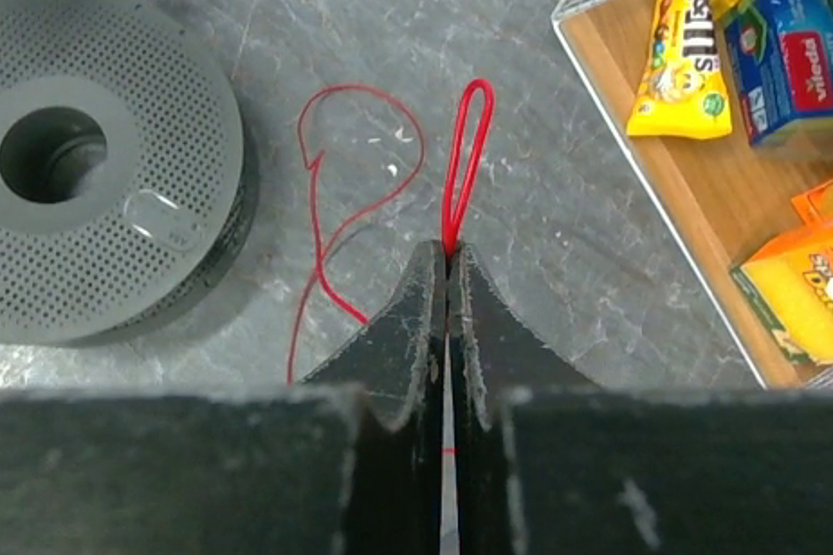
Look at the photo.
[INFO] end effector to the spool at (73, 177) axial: 19.3 cm.
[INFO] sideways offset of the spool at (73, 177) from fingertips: Left by 23.0 cm.
